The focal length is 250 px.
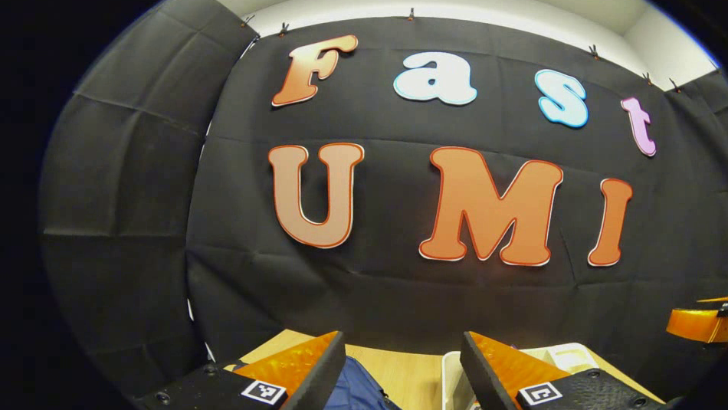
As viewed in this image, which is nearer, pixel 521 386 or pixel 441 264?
pixel 521 386

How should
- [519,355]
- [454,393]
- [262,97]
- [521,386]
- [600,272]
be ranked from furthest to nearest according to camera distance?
[262,97] > [600,272] > [454,393] > [519,355] > [521,386]

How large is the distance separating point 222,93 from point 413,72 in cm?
73.0

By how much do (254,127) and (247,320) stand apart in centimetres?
78.8

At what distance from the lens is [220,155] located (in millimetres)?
738

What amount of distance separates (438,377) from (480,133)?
31.72 inches

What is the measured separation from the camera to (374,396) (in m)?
0.370

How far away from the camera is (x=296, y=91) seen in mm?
722

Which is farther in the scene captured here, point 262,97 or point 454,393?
point 262,97

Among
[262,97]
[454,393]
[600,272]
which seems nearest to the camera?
[454,393]

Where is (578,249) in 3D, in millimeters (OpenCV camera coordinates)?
(616, 139, 500)

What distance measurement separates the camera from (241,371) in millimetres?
75

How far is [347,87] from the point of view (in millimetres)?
691

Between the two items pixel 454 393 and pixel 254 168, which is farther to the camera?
pixel 254 168

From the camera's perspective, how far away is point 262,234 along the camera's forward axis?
74.4 cm

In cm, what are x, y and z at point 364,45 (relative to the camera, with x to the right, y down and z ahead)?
(-2.7, -64.2, 70.0)

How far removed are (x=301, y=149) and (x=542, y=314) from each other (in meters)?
0.941

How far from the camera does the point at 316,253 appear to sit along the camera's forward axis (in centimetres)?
70.7

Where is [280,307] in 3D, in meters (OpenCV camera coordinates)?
(-0.313, 0.408, 0.777)

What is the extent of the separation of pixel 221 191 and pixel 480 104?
2.826ft

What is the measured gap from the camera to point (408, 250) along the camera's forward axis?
0.630 metres

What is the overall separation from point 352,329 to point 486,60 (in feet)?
3.569

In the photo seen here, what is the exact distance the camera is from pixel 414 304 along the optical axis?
638mm
